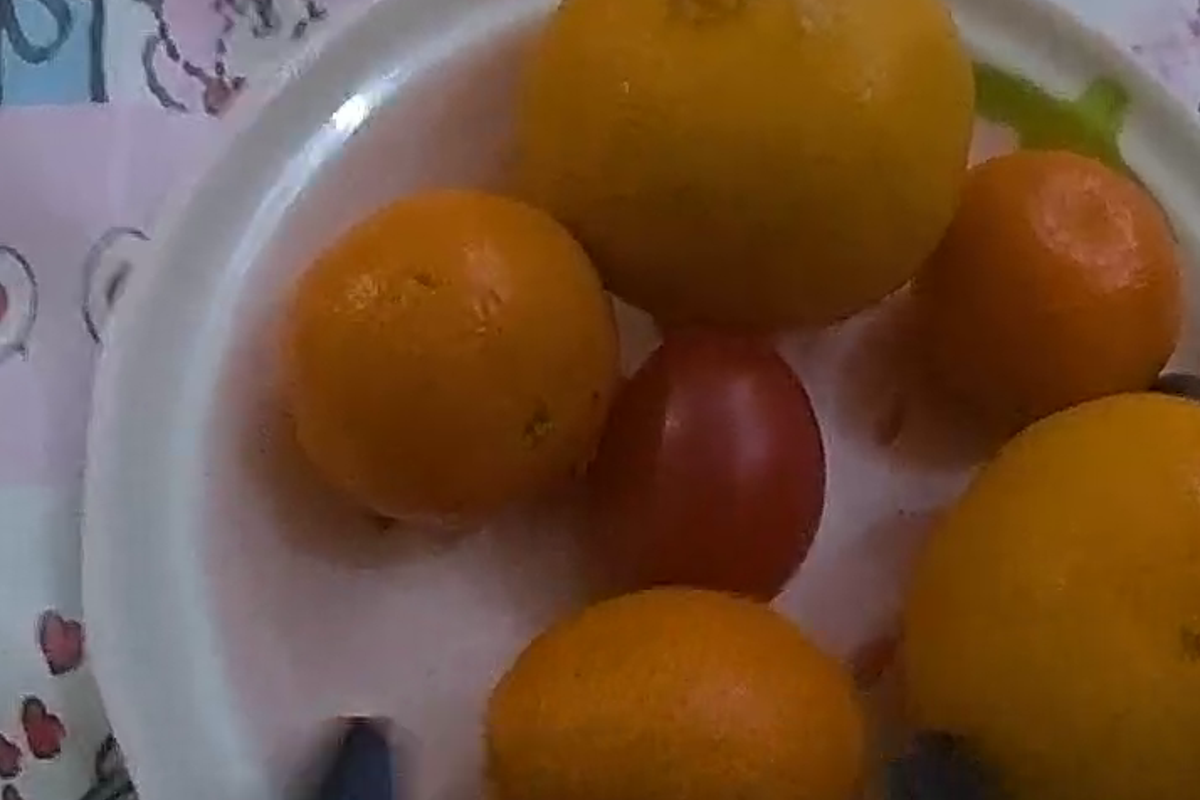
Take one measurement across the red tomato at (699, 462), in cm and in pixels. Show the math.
Real size ≈ 3.0 cm
Edges: (595, 453), (828, 474)
Apparent size = sqrt((828 - 595)^2 + (474 - 453)^2) = 234 px
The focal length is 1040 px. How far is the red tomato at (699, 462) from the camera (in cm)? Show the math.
Depth = focal length * real size / apparent size = 1040 * 3.0 / 234 = 13.3 cm
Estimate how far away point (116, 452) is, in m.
0.12
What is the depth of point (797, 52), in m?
0.11
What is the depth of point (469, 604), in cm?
14.1
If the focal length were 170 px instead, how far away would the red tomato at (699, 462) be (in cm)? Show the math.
Depth = focal length * real size / apparent size = 170 * 3.0 / 234 = 2.2 cm
